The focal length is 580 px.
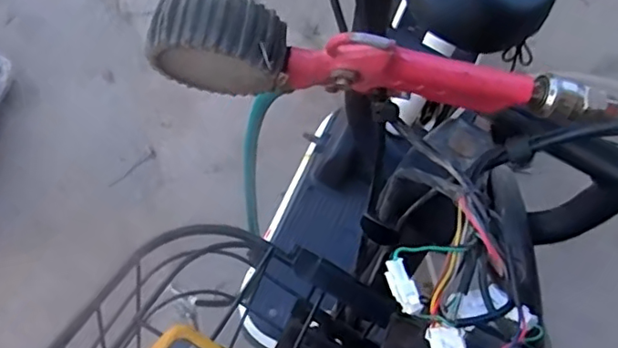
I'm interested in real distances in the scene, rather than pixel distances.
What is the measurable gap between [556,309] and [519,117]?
3.392 feet

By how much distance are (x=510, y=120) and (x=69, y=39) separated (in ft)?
5.245

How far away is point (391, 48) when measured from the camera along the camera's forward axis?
27.4 cm

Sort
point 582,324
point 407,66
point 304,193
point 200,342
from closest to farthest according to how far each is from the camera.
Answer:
point 407,66 < point 200,342 < point 304,193 < point 582,324

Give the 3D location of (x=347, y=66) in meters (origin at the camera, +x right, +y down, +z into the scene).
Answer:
(0.020, -0.055, 0.293)

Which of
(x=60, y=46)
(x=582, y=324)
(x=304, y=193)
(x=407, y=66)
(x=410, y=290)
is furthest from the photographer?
(x=60, y=46)

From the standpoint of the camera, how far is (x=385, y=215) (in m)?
0.377

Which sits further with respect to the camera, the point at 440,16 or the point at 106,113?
the point at 106,113

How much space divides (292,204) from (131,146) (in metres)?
0.629

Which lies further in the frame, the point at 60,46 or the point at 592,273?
the point at 60,46

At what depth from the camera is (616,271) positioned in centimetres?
122.5

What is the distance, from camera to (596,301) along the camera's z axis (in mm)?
1215

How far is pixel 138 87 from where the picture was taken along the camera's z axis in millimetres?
1570

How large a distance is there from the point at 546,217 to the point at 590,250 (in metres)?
1.023

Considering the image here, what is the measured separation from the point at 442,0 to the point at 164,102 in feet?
3.129

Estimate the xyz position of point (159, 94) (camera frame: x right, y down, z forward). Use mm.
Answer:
(-398, -213, 1539)

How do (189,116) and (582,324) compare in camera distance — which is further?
(189,116)

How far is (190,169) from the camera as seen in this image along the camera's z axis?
1.433 metres

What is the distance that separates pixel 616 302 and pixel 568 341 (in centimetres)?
12.6

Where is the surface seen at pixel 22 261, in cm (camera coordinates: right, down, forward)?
(-64.3, 19.5, 130.4)

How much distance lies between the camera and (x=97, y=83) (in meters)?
1.588

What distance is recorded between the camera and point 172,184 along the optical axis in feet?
4.654

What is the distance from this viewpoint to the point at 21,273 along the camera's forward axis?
1.290m
